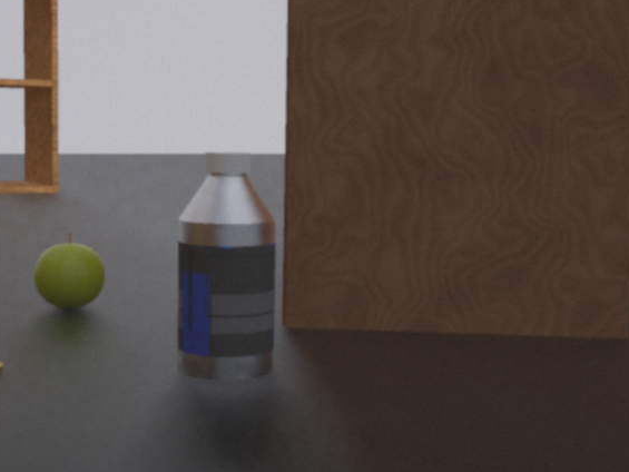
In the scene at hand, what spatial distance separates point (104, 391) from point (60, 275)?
0.28 m

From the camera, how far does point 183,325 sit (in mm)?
697

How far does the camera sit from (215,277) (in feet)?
2.23

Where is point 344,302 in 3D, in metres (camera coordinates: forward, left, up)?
(0.866, -0.024, -0.054)

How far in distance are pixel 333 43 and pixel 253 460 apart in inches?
16.46

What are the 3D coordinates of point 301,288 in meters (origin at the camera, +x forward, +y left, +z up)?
(0.867, 0.011, -0.043)

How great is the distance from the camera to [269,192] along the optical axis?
2618mm

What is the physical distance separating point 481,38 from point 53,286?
415 mm

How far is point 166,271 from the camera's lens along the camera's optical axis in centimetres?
118.6

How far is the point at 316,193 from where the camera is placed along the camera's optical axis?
85.8 centimetres

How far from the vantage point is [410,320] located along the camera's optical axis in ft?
2.83

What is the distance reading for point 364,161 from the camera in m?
0.85

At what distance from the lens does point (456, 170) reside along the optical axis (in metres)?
0.85

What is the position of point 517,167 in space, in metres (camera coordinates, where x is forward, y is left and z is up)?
(0.846, -0.161, 0.054)

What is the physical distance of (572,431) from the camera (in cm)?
58.9
